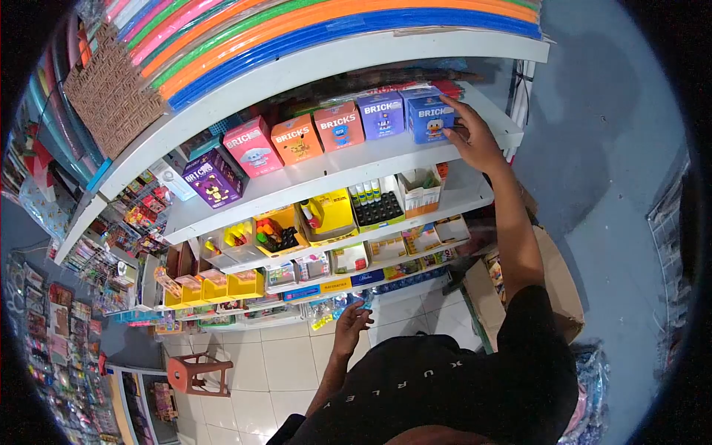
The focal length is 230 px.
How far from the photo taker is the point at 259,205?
0.43 meters

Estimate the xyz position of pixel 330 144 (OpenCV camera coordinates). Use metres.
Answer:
(-0.036, -0.157, 0.420)

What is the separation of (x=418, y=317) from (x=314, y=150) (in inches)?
50.84

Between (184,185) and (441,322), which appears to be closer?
(184,185)

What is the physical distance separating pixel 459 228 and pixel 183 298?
1.35 m

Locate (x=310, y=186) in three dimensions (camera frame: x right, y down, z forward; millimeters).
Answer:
(-71, -74, 419)

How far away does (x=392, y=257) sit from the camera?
0.86 m

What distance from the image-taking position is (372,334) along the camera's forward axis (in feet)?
4.45

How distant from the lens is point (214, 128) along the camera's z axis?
0.43 m

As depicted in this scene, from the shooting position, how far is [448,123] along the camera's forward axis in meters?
0.36

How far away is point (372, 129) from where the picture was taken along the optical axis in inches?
15.99

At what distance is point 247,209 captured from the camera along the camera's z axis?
0.44m

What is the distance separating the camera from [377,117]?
385 millimetres

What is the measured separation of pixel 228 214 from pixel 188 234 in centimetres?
13.2

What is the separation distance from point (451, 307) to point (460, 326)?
15.4 centimetres

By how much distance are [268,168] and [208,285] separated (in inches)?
33.24

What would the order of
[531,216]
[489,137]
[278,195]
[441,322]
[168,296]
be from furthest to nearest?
[441,322]
[168,296]
[531,216]
[278,195]
[489,137]

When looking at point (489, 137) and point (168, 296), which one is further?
point (168, 296)

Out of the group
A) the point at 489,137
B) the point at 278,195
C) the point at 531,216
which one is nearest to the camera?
the point at 489,137

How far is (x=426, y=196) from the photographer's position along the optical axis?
0.54 metres

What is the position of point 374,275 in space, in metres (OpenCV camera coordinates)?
(0.122, 0.232, 1.051)

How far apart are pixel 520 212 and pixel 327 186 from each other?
357 mm
